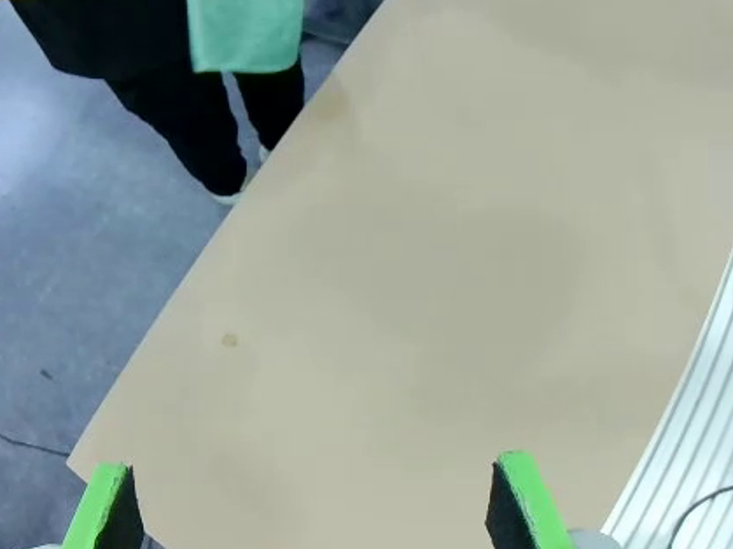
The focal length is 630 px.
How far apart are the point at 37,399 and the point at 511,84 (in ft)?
5.278

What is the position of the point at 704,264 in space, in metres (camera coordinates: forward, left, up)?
(0.736, -0.433, 0.016)

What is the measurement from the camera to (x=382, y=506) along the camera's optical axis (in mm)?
688

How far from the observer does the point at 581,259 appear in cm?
75.4

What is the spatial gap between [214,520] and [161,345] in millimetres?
230

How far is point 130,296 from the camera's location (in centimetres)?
177.9

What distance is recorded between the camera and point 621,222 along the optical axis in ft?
2.505

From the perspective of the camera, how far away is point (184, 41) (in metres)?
0.894

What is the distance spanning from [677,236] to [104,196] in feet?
5.566

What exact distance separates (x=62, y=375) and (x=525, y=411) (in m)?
1.501

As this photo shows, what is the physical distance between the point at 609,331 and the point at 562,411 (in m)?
0.113

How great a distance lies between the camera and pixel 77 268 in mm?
1829

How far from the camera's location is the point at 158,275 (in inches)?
70.44

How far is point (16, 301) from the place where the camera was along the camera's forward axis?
1.823 metres

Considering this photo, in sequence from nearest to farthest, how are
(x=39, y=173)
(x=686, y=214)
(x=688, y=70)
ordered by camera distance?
(x=686, y=214)
(x=688, y=70)
(x=39, y=173)

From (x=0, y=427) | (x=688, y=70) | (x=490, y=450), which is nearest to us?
(x=490, y=450)

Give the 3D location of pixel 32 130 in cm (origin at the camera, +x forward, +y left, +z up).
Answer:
(203.0, 119.3, 53.4)

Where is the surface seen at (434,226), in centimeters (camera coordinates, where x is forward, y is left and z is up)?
(78.6, -8.5, 6.0)

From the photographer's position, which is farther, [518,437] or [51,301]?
[51,301]

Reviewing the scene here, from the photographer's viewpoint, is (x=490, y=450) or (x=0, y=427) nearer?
(x=490, y=450)

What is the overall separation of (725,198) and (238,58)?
27.31 inches

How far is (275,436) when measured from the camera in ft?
2.377

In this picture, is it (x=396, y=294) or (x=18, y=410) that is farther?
(x=18, y=410)
